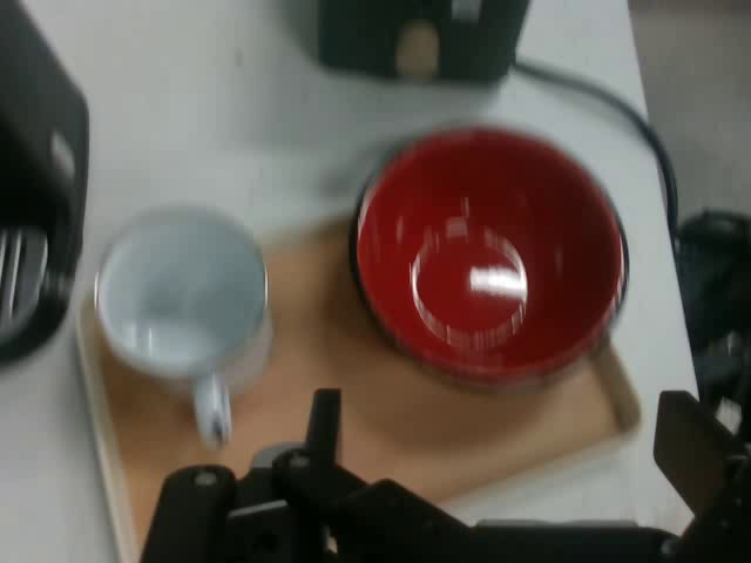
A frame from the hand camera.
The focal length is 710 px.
Q1. Tell me if the bowl at 487,251 would slide into a 9.8 centimeters opening without touching the sides. Answer yes or no.
A1. no

Q2. What is the distance between the camera and the bowl at 487,251? Answer in cm. Reply in plain English.
A2. Approximately 45.6 centimeters.

Q3. distance camera the tray at 353,411
Answer in cm. Reply in plain English.
A3. Its depth is about 42.5 centimeters.

